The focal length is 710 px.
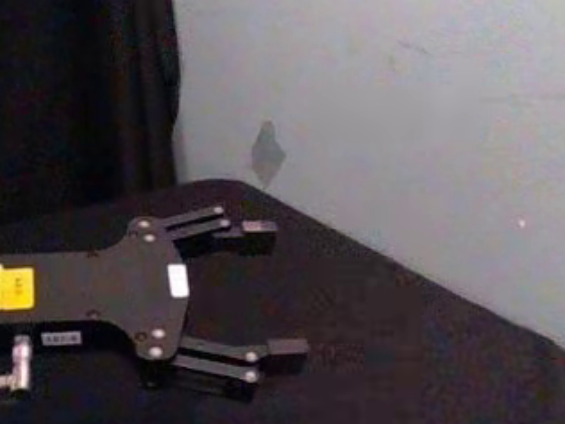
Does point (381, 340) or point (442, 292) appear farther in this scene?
point (442, 292)

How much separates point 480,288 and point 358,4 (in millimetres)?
254

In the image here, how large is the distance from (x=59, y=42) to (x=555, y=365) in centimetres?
67.8

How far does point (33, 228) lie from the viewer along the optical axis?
29.81 inches

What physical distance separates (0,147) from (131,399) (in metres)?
0.529

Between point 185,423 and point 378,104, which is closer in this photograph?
point 185,423

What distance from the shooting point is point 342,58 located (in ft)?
2.129

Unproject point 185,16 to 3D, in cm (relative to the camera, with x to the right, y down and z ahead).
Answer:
(-12.0, -23.5, 87.3)

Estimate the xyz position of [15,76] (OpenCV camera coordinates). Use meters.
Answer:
(-0.328, -0.168, 0.852)

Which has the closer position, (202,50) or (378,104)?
(378,104)

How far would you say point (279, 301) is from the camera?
582 mm

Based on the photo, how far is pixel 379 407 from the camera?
45.1 cm

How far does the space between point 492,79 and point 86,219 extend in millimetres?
445

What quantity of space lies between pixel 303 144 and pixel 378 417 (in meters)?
0.354

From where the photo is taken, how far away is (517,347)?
0.507 m

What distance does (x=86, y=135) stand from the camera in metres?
0.927

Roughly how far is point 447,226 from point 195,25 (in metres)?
0.427

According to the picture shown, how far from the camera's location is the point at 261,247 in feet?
1.195

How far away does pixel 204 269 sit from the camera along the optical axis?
0.636 meters

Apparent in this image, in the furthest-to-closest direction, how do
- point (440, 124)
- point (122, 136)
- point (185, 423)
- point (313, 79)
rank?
point (122, 136)
point (313, 79)
point (440, 124)
point (185, 423)

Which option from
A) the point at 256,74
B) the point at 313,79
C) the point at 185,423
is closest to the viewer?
the point at 185,423

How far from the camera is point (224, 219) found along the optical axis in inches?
14.28

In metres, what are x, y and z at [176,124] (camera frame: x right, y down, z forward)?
(-0.146, -0.118, 0.966)
